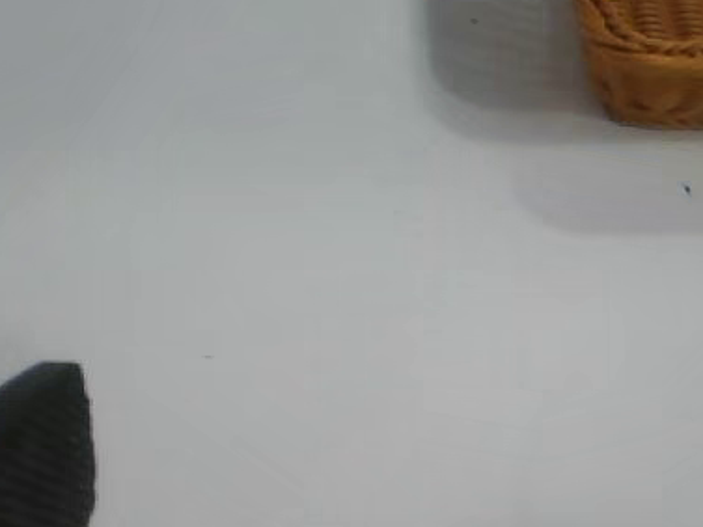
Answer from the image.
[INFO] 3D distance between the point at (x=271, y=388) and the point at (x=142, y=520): 6.2 centimeters
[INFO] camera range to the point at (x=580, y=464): 34.2 centimeters
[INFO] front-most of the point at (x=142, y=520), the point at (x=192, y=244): the point at (x=142, y=520)
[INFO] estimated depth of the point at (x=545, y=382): 36.0 centimeters
